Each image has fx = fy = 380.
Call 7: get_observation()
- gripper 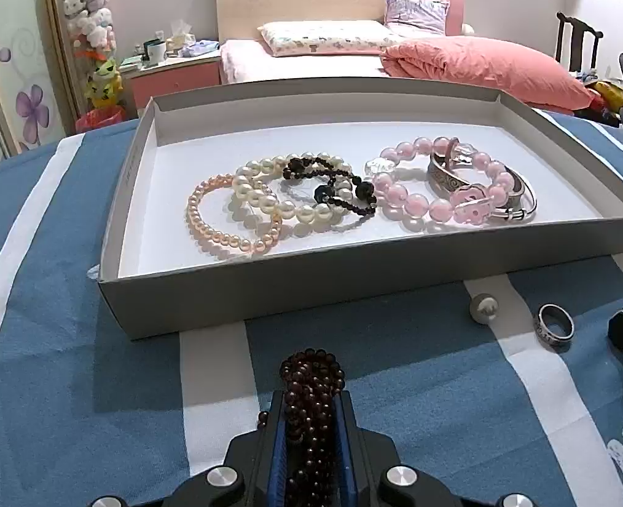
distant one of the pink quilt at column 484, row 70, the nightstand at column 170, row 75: nightstand
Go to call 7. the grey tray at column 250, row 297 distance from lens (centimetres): 13.9
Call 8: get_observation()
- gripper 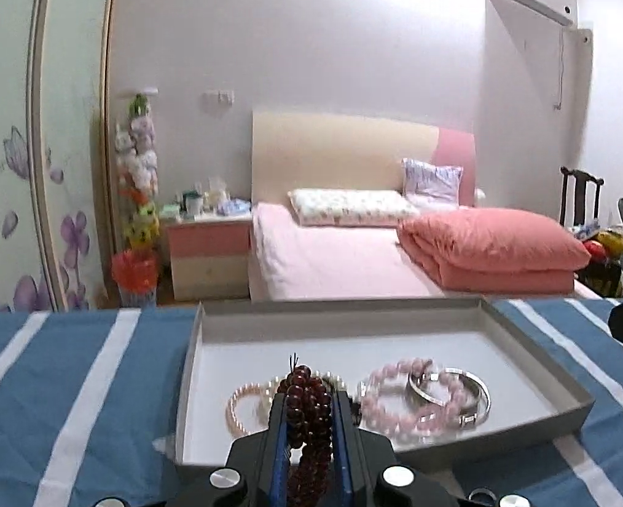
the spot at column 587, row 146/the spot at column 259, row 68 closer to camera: spot at column 259, row 68
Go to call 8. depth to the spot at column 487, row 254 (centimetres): 121.1
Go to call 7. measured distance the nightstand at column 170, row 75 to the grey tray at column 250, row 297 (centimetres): 182.5
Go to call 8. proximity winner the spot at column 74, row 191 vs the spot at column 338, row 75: spot at column 74, row 191
